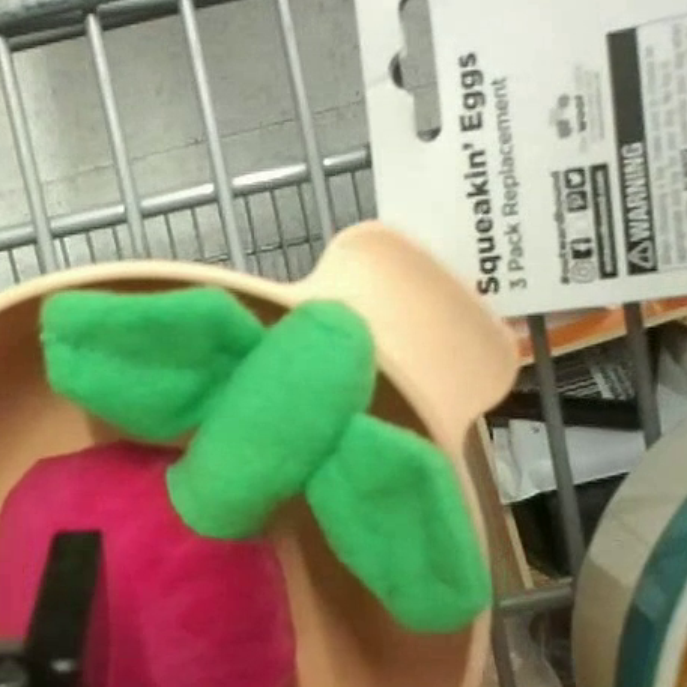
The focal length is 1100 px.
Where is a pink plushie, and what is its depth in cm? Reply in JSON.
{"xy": [191, 632], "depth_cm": 18.6}
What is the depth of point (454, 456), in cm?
17.7
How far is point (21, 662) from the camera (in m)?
0.117
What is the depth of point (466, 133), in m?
0.211
